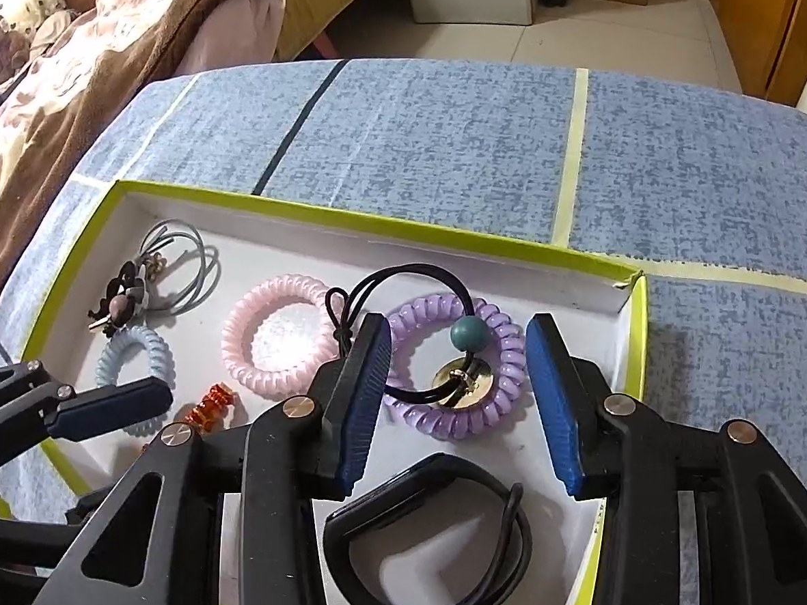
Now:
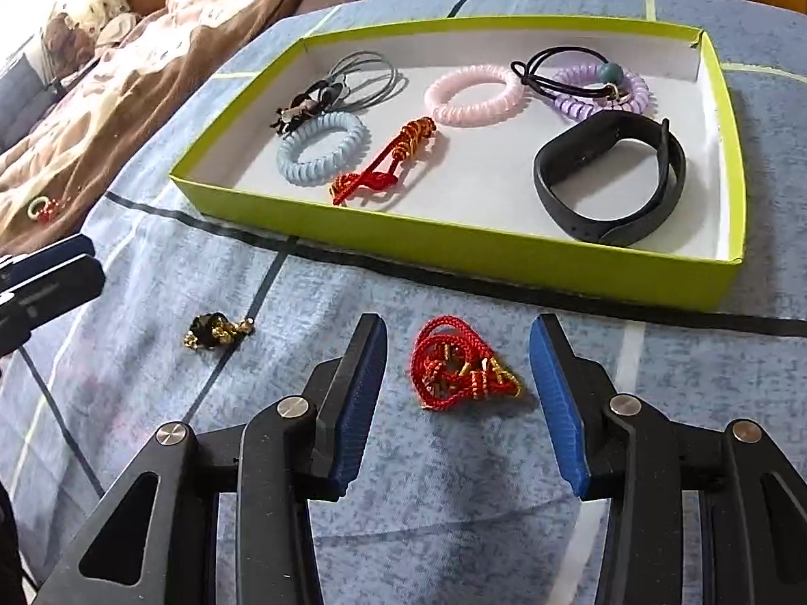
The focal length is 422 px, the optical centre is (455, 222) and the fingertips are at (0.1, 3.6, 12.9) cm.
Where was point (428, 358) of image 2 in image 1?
out of view
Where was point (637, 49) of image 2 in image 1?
[528, 277]
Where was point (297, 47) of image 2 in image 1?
[118, 189]
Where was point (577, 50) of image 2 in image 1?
[428, 271]
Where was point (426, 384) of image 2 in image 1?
out of view
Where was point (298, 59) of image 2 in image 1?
[122, 203]
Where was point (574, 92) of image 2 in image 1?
[401, 397]
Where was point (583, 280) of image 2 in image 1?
out of view
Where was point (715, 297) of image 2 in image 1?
out of view
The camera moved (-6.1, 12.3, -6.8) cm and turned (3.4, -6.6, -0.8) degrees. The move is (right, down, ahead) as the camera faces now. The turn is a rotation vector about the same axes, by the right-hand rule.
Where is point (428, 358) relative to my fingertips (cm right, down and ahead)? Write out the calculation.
In image 1: out of view, so can't triangulate
Depth by eye ≈ 13.2 cm
Right of the camera ≈ -0.9 cm
Down from the camera ≈ 4.5 cm
From the fingertips = (right, down, depth) - fingertips = (-0.9, 4.5, 13.2) - (0.1, 3.6, 12.9) = (-1.0, 0.9, 0.3) cm
Would closing now pinch that exact spot? yes
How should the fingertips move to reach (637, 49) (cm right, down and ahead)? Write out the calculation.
In image 1: (528, 277)
Lens distortion: too large to triangulate
Depth by eye ≈ 20.2 cm
Right of the camera ≈ 10.0 cm
Down from the camera ≈ -9.5 cm
From the fingertips = (right, down, depth) - fingertips = (10.0, -9.5, 20.2) - (0.1, 3.6, 12.9) = (9.9, -13.1, 7.3) cm
Would closing now pinch that exact spot? no
